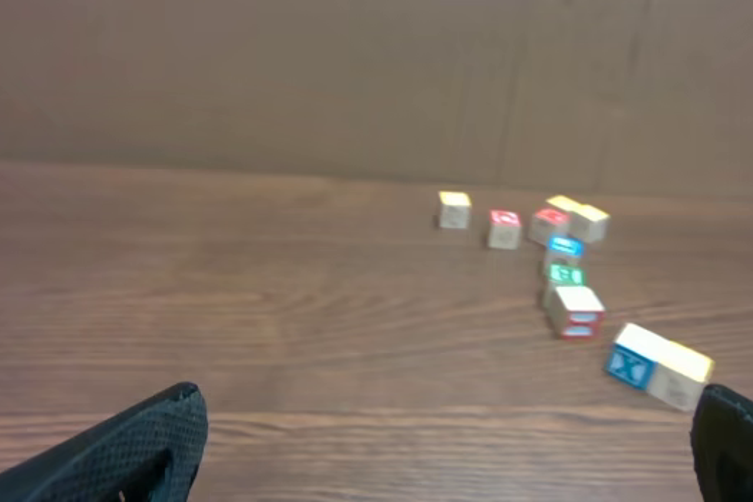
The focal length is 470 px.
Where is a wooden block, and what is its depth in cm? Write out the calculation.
Pixel: (455, 200)
Edge pixels: (453, 228), (455, 192)
Size in the image = sqrt((455 - 453)**2 + (228 - 192)**2) = 36 px
Physical size ~ 3.9 cm
Distance from the camera = focal length * physical size / size in the image = 470 * 3.9 / 36 = 50.9 cm
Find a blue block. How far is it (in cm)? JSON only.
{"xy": [630, 366], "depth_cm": 33.3}
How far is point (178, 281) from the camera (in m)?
0.387
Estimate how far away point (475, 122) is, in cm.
58.8
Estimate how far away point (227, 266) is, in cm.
41.4
